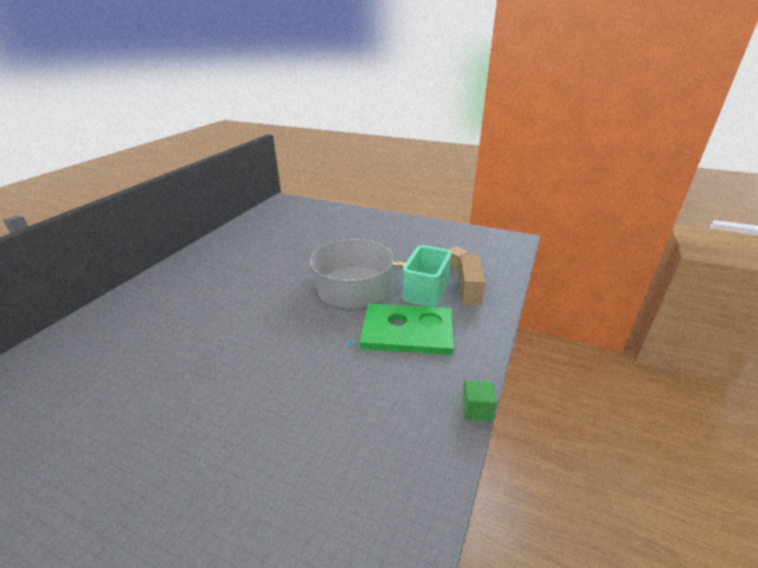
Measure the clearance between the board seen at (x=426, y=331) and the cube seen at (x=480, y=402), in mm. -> 93
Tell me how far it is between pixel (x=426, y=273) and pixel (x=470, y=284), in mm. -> 86
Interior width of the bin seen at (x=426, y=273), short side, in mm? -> 60
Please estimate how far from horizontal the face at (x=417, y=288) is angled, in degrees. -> 90
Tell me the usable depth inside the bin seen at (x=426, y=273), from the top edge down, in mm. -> 62
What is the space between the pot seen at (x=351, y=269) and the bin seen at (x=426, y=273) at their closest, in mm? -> 24
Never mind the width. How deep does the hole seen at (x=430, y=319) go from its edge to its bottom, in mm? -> 7
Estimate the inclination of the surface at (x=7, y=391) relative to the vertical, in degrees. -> 90
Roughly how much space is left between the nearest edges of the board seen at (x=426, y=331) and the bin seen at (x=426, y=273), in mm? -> 21
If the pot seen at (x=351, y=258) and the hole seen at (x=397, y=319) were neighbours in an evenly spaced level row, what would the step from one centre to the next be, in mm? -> 157
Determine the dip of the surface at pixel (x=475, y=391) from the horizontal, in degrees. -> 0
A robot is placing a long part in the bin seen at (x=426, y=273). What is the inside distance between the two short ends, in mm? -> 99
